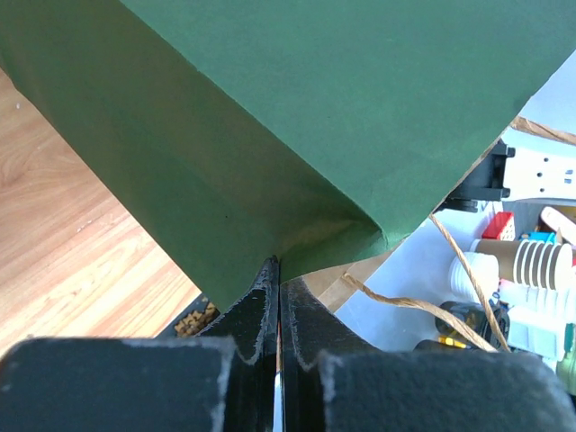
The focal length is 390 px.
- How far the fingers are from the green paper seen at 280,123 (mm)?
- Approximately 58 mm
